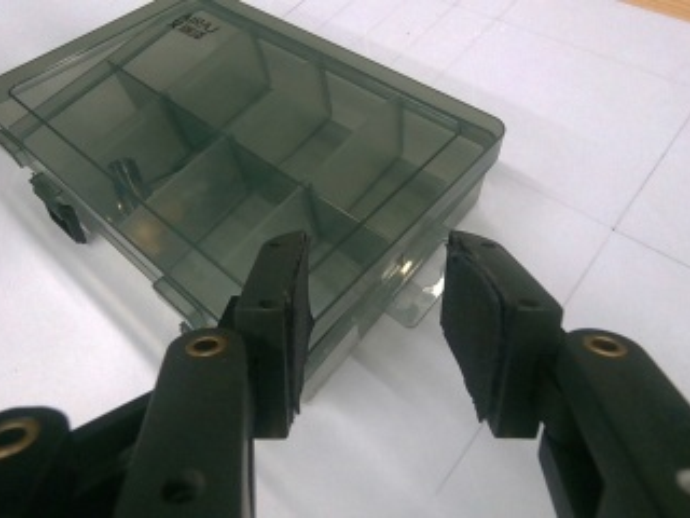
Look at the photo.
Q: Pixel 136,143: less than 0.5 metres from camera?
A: Yep.
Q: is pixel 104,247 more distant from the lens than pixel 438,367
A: Yep.
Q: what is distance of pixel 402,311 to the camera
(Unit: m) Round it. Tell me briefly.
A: It's 0.20 metres away.
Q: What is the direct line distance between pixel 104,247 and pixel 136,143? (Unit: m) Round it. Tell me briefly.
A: Approximately 0.05 metres.
